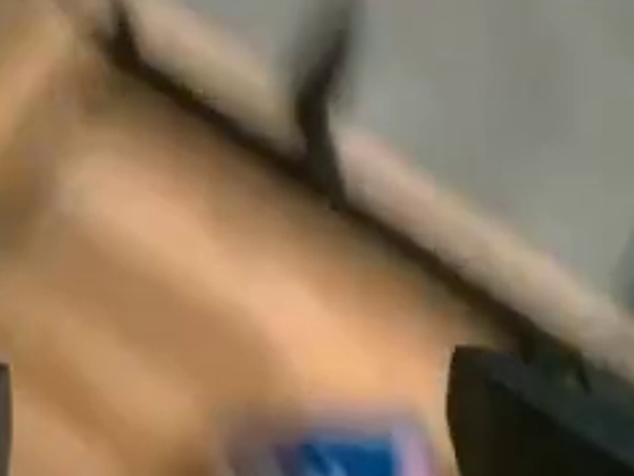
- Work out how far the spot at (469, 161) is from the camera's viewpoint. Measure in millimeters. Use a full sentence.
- The spot at (469, 161) has a depth from the camera of 481 mm.
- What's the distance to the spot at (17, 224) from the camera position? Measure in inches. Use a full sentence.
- In this image, the depth of the spot at (17, 224) is roughly 13.8 in.
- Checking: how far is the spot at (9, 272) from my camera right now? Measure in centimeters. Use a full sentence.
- The camera is separated from the spot at (9, 272) by 34.3 cm.
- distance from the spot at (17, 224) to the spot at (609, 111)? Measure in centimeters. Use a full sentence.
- The spot at (609, 111) lies at a distance from the spot at (17, 224) of about 34.7 cm.
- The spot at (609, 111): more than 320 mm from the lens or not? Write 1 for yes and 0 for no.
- 1
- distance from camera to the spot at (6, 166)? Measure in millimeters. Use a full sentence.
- Relative to the camera, the spot at (6, 166) sits at a depth of 328 mm.
